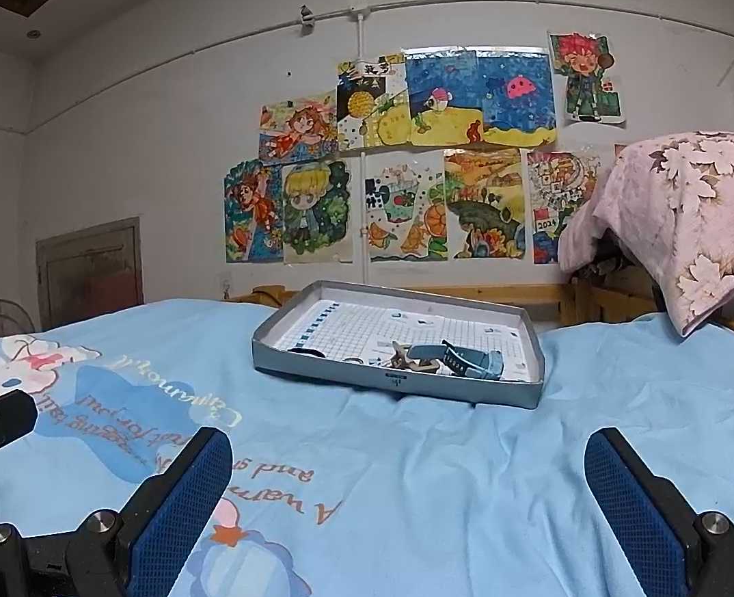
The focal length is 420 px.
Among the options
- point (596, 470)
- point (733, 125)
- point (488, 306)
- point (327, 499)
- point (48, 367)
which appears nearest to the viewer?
point (596, 470)

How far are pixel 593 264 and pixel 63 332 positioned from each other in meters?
1.184

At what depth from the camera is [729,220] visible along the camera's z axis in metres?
0.452

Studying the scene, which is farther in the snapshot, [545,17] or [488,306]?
[545,17]

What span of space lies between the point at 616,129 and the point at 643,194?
76.5 centimetres

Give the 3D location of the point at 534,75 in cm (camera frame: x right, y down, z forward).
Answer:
(55.5, -77.4, 122.1)

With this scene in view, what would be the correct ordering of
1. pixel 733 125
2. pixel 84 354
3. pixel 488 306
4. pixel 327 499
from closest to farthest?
pixel 327 499 < pixel 84 354 < pixel 488 306 < pixel 733 125

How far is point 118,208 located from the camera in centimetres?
167.5

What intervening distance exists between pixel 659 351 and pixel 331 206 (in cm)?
117.5

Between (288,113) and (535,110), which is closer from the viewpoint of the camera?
(535,110)

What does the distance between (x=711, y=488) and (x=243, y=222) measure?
1.558 metres

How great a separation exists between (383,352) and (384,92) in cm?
112.0

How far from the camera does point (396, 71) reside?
52.44 inches

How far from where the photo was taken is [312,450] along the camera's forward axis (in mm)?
343

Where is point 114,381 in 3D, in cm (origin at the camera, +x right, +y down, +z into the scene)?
(-28.1, 8.8, 40.0)

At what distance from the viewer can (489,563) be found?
0.192 m

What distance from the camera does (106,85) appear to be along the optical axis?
165.5 centimetres

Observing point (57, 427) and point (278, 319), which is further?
point (278, 319)

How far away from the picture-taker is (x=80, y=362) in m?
0.423

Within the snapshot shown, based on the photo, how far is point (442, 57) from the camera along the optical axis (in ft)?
4.230

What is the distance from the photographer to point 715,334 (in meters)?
0.408

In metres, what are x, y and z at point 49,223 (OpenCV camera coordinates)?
(-1.779, -0.423, 1.829)

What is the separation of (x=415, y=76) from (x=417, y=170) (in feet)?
1.152
